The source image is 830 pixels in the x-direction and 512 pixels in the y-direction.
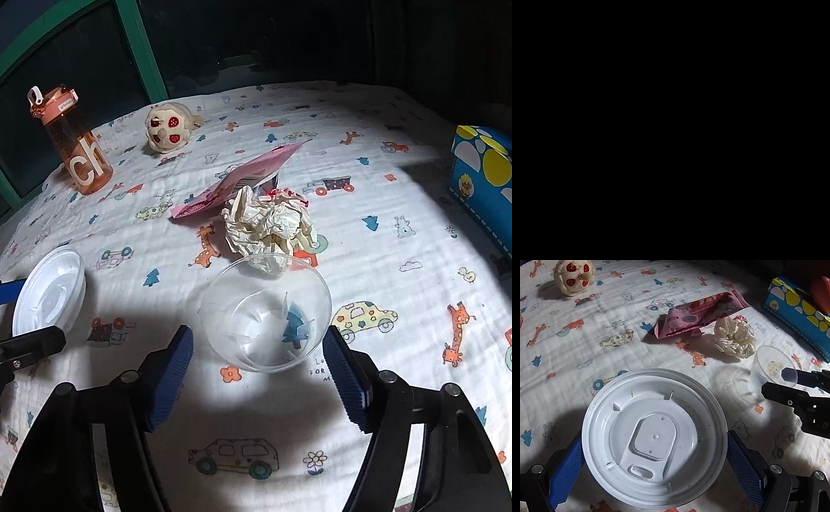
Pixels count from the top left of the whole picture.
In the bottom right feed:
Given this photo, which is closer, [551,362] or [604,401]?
[604,401]

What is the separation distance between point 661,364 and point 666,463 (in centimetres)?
13.2

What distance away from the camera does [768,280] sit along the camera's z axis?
0.516 m

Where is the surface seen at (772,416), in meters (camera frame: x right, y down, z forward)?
(0.128, 0.040, 0.203)

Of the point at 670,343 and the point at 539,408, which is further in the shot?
the point at 670,343

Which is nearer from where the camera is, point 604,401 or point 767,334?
point 604,401

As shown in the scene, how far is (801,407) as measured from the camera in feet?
0.423

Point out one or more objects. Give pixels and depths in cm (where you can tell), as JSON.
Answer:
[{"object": "white plastic lid", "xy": [654, 437], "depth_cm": 11.4}, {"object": "red apple", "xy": [825, 294]}]

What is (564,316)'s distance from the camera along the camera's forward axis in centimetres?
23.4

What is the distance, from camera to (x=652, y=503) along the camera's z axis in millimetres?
86

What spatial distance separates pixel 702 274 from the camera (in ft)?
1.319

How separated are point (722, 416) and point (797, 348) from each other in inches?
11.95

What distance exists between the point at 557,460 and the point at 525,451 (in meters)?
0.111

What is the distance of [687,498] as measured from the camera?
9.0 cm

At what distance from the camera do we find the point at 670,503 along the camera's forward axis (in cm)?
8.8

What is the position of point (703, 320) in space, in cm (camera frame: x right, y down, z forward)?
(3.8, -8.4, 21.5)

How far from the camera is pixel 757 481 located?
0.068 meters

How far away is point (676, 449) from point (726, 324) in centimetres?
16.5
